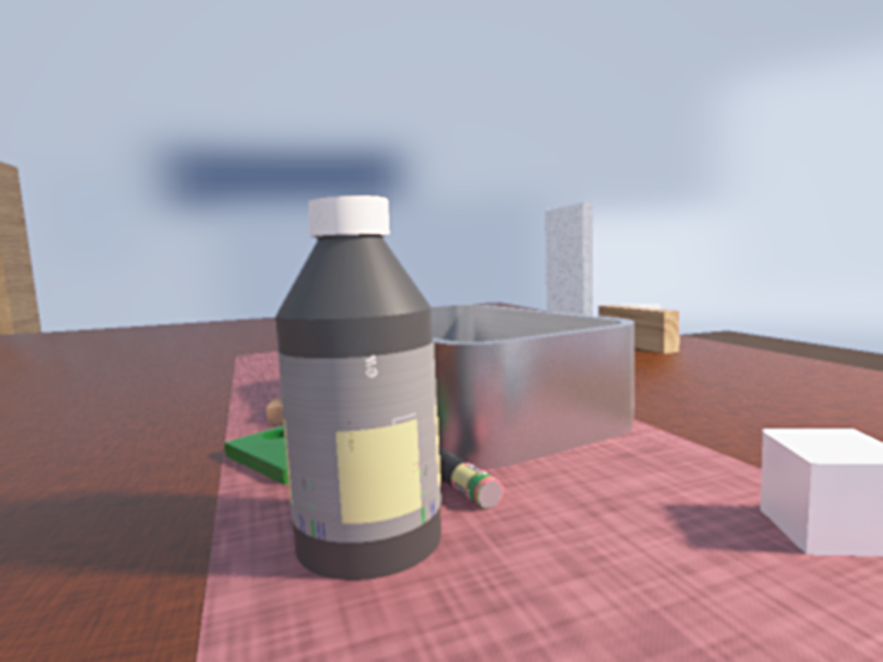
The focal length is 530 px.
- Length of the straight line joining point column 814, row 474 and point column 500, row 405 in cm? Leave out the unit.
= 14.0
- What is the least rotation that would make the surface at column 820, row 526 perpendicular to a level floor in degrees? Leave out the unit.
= 0
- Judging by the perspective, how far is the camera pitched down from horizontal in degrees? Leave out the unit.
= 8
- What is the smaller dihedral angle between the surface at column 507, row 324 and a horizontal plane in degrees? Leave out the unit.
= 90
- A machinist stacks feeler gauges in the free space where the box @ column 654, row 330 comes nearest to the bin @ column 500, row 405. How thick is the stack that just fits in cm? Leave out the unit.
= 21.6
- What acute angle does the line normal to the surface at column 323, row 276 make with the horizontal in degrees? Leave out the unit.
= 33
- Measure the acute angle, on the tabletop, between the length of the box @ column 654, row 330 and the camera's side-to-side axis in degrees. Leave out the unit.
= 68
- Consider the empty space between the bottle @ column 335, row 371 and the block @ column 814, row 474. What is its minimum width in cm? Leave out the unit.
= 13.8
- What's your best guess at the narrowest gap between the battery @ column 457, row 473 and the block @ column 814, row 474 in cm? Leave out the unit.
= 11.2
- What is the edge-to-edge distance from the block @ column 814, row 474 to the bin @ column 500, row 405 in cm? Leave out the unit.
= 10.1
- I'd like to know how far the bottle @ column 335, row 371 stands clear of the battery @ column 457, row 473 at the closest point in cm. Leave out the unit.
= 1.9
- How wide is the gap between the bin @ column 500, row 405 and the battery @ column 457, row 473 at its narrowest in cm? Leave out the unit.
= 0.6
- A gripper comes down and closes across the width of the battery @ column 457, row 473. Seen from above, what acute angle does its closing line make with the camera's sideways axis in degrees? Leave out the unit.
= 30
